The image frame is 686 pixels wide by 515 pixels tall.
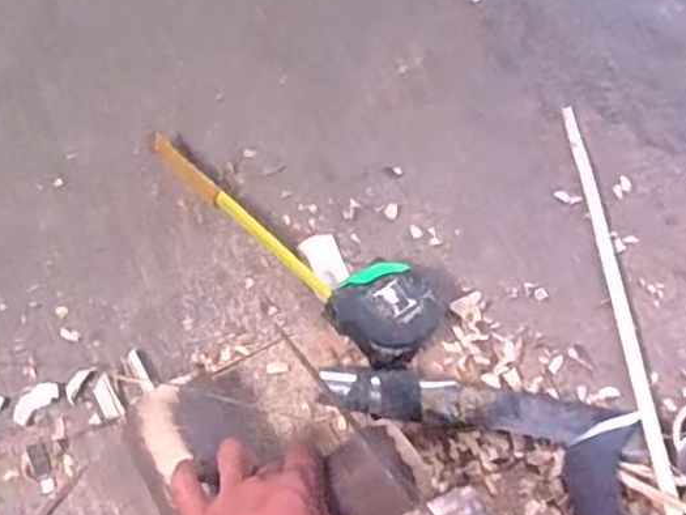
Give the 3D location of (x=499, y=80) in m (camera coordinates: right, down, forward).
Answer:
(0.155, -0.176, 0.755)

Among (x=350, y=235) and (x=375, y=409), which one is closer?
(x=375, y=409)

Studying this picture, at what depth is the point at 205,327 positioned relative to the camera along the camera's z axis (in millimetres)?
625

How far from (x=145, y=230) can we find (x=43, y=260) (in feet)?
0.300

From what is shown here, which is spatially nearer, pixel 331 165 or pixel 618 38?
pixel 331 165

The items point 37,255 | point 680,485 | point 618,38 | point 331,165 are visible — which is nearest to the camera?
point 680,485

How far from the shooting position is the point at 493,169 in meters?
0.715

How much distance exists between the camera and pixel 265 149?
0.707 meters

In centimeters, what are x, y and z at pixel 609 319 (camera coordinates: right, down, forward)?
(22.6, 5.3, 65.2)

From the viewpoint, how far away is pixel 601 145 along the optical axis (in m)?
0.726

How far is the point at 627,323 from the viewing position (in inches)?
25.24

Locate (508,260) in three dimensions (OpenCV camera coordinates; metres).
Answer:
(0.147, 0.003, 0.675)

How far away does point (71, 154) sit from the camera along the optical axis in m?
0.688

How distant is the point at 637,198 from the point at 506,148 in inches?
4.98

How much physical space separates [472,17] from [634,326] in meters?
0.355

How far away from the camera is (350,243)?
0.670 metres

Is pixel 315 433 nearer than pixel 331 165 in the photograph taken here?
Yes

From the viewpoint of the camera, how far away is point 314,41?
76.2cm

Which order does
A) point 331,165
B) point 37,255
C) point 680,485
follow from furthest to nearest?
1. point 331,165
2. point 37,255
3. point 680,485

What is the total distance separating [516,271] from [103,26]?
47.1cm

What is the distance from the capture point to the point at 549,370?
63.2cm

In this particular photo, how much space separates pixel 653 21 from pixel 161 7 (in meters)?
0.508

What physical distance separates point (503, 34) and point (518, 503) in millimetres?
461
